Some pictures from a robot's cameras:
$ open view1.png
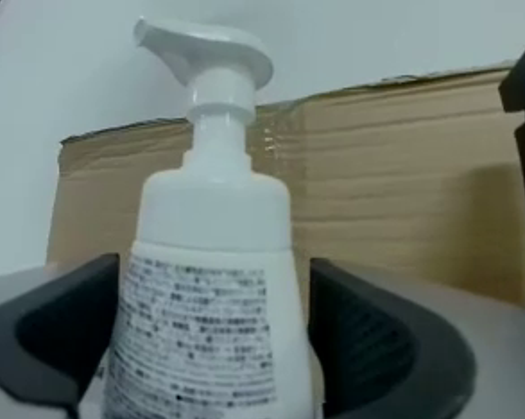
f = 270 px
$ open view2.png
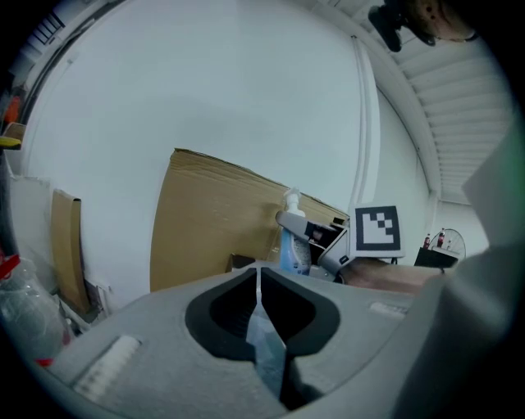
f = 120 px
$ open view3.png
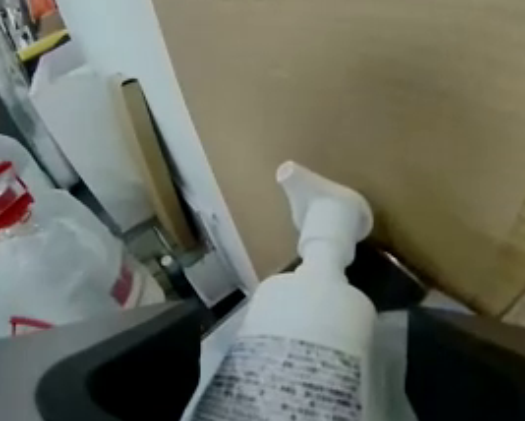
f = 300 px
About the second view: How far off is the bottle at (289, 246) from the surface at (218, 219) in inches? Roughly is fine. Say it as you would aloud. Seven inches.
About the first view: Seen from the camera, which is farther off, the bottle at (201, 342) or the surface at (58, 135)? The surface at (58, 135).
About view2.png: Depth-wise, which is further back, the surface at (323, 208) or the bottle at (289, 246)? The surface at (323, 208).
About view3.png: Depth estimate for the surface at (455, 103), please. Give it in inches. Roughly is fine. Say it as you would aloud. Three inches.
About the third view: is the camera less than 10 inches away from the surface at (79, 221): Nope.
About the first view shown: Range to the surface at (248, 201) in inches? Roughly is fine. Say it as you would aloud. Three inches.
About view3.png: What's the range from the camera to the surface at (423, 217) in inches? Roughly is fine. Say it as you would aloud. Four inches.
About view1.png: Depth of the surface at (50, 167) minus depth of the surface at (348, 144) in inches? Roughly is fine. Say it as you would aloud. Seven inches.
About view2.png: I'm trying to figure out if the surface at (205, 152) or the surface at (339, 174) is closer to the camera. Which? The surface at (205, 152).
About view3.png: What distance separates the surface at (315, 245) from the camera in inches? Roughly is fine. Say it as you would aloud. Four inches.
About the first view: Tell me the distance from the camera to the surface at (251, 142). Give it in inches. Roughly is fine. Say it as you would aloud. Eight inches.
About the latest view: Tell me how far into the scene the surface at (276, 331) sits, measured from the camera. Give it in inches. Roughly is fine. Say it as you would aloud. Three inches.
